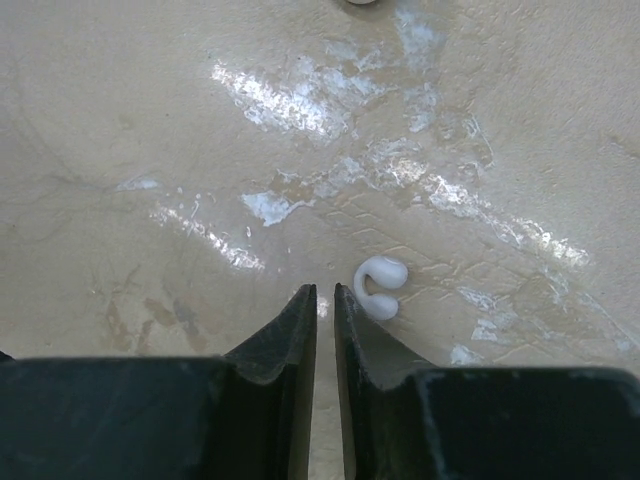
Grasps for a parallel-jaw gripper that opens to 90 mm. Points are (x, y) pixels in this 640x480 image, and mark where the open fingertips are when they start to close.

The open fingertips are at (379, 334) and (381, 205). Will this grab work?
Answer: Yes

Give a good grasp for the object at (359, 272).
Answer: [[374, 307], [388, 231]]

